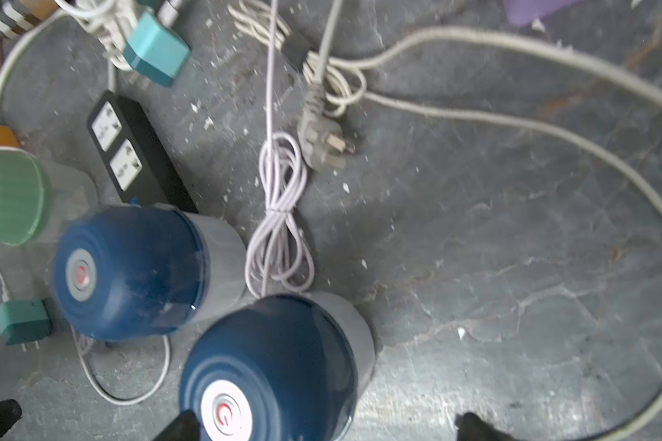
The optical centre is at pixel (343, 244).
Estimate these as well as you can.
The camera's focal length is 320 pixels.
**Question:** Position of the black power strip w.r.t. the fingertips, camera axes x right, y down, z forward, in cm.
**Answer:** -20.5, -15.0, 21.7

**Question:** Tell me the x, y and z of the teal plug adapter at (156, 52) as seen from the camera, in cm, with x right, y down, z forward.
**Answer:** -16.2, -16.6, 29.1

